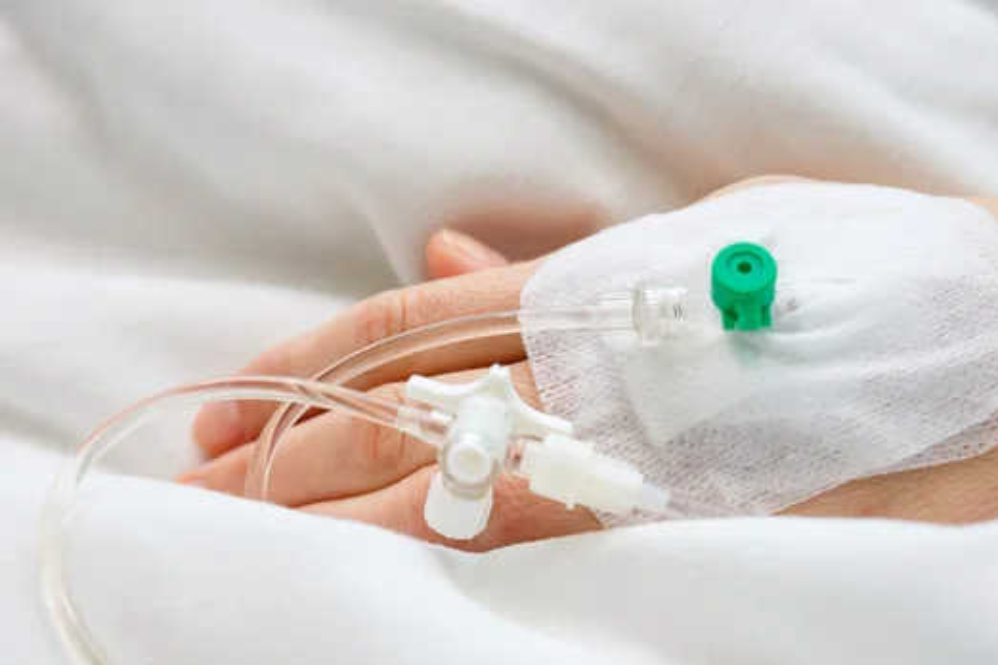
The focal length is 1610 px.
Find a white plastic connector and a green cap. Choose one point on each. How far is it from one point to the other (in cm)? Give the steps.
White plastic connector: at (475, 446), depth ≈ 26.9 cm
Green cap: at (744, 285), depth ≈ 28.1 cm
Gap across the image ≈ 5.4 cm
Depth gap = 28.1 − 26.9 = 1.2 cm
Straight-line distance = √(gap across the image² + depth gap²) = √(5.4² + 1.2²) = 5.5 cm
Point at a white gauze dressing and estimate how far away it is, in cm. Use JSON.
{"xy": [824, 360], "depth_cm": 28.7}
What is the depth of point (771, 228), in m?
0.30
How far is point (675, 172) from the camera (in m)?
0.36
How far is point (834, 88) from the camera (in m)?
0.35
